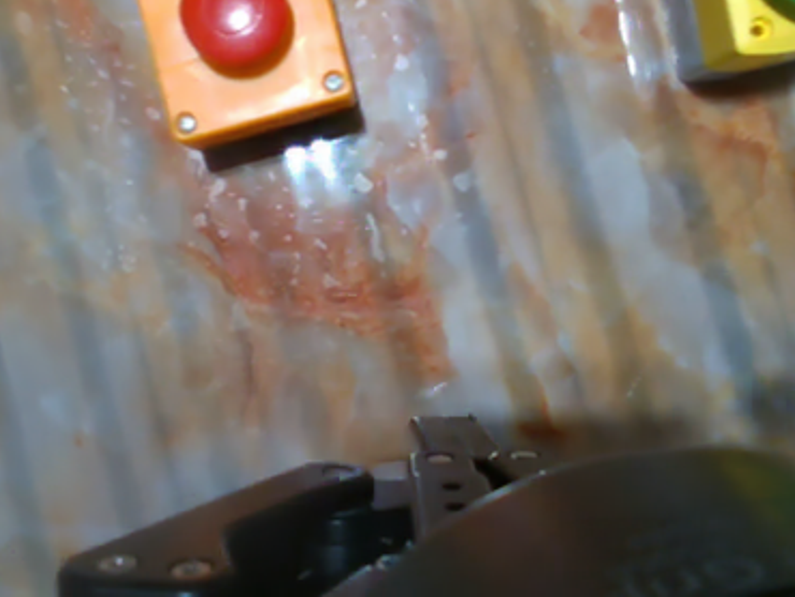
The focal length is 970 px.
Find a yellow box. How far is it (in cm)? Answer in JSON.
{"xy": [755, 37], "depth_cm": 35.5}
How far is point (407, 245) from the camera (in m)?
0.429
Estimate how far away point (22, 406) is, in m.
0.442
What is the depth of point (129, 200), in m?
0.440
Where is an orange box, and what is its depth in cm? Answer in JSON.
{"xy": [224, 106], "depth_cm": 37.2}
